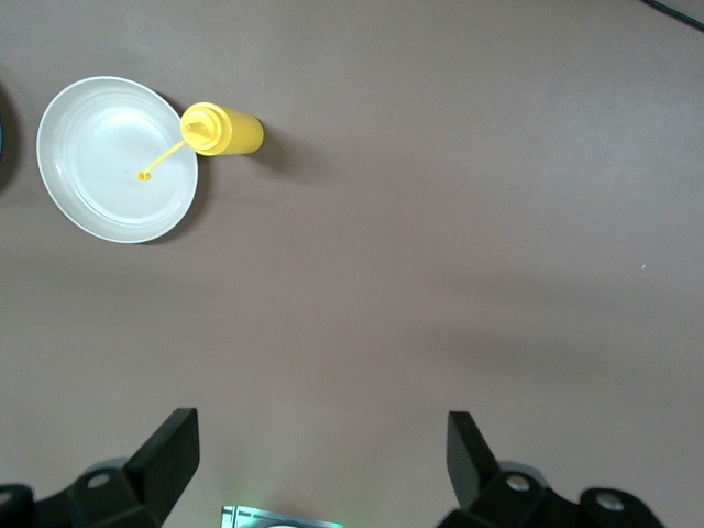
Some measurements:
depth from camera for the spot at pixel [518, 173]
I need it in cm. About 52.3 centimetres from the camera.
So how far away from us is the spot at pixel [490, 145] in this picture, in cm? Looks like 51.6 centimetres.
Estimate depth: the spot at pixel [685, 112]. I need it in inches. Depth: 19.6 inches.
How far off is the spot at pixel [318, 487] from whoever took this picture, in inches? 25.8 inches or so.
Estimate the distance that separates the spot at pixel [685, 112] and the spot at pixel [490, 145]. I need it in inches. That's roughly 9.1 inches.
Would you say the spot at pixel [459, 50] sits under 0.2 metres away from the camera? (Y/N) N
